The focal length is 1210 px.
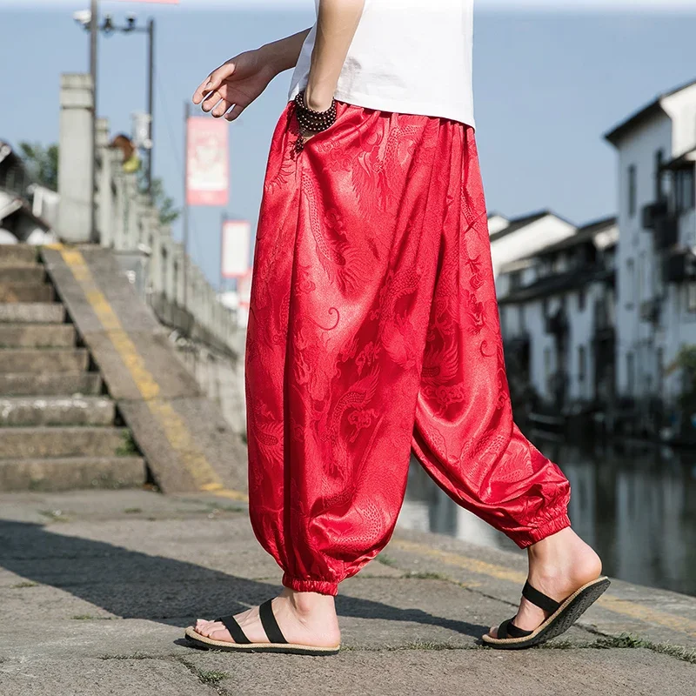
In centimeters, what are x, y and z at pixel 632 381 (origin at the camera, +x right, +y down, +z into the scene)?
(1049, 124, 4484)

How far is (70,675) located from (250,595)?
121cm

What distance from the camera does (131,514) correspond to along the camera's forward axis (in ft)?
17.8

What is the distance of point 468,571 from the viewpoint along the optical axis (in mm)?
4070

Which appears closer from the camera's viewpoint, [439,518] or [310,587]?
[310,587]

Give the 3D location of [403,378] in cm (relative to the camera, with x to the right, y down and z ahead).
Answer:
(12, 7, 271)

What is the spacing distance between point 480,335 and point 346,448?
431 mm

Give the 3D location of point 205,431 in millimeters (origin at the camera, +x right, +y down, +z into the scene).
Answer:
(-811, 474, 6918)

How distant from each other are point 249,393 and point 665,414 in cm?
3309

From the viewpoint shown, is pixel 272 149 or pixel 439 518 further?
pixel 439 518

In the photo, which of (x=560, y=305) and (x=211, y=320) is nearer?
(x=211, y=320)

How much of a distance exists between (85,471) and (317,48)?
438 cm

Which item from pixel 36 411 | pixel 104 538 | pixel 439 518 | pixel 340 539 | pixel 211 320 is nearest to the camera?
pixel 340 539

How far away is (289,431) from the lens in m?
2.67

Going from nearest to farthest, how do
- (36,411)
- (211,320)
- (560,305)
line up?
(36,411)
(211,320)
(560,305)

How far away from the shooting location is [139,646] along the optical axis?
2645mm

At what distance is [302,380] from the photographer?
8.66 ft

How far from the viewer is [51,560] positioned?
4199mm

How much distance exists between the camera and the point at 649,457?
24094 mm

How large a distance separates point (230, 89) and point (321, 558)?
1.21 metres

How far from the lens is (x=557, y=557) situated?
274cm

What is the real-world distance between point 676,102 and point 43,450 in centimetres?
3608

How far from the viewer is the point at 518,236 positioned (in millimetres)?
70812
